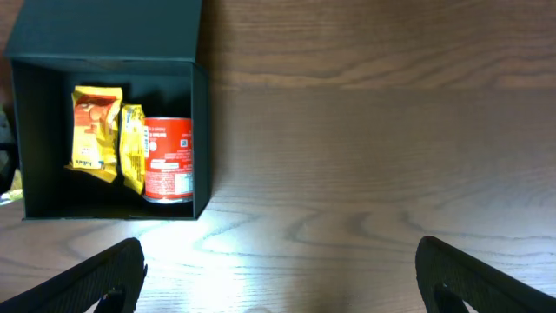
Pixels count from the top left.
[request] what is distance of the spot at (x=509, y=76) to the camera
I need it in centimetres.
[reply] around 40.3 centimetres
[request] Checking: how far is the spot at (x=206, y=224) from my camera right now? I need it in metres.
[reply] around 0.412 metres
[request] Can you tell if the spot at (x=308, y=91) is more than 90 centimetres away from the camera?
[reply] no
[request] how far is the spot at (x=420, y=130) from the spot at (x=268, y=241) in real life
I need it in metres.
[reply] around 0.274 metres
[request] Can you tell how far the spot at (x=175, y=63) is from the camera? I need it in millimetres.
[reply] around 311 millimetres
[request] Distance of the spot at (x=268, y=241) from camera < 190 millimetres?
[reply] no
